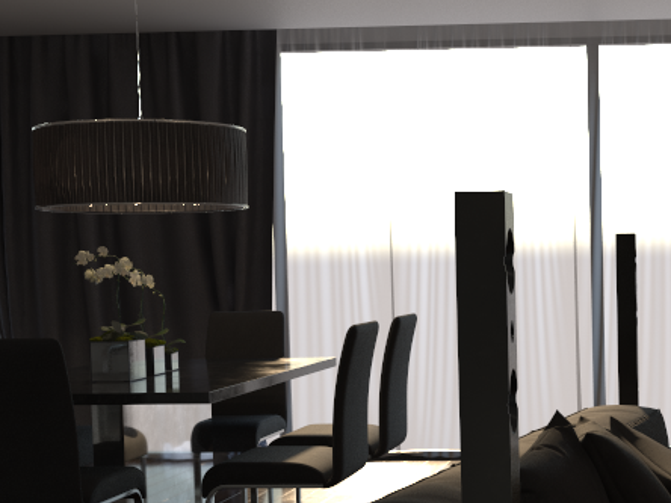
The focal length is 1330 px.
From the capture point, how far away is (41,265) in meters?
8.02

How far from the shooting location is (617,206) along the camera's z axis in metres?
7.77

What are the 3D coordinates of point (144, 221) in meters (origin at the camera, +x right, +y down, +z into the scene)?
(-1.09, -0.17, 8.06)

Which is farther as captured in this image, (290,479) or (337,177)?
(337,177)

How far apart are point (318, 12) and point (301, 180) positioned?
1.27m

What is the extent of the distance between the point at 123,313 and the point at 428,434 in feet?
6.32

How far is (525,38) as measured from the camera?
25.8 feet

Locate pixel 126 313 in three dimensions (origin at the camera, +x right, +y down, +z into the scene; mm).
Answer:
(-1206, 370, 8066)

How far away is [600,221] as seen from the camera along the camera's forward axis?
7.73 metres

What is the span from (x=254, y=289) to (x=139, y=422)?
9.60ft

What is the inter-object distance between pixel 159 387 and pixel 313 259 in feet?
10.9

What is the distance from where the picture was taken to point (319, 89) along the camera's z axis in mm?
8068

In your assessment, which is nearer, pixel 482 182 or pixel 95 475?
pixel 95 475

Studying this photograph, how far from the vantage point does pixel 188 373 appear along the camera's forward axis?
5358 millimetres

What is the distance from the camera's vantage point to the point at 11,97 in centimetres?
816

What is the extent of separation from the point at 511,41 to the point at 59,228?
286cm

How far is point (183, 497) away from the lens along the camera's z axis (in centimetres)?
551

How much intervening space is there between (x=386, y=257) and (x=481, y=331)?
612 cm

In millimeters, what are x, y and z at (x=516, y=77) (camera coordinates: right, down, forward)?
(1067, -1027, 7858)

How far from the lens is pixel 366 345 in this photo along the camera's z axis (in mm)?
4831

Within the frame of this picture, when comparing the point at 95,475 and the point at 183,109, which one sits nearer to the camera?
the point at 95,475
